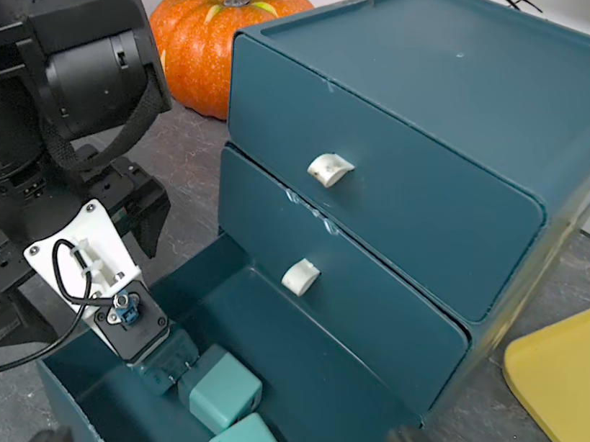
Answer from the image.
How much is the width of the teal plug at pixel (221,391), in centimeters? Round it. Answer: 5 centimeters.
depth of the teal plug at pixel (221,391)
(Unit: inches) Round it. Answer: 13 inches.
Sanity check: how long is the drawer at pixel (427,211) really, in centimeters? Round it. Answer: 18 centimeters.
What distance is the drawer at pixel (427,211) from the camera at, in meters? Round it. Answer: 0.23 meters.
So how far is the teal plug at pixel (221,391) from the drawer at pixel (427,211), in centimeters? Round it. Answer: 18 centimeters.
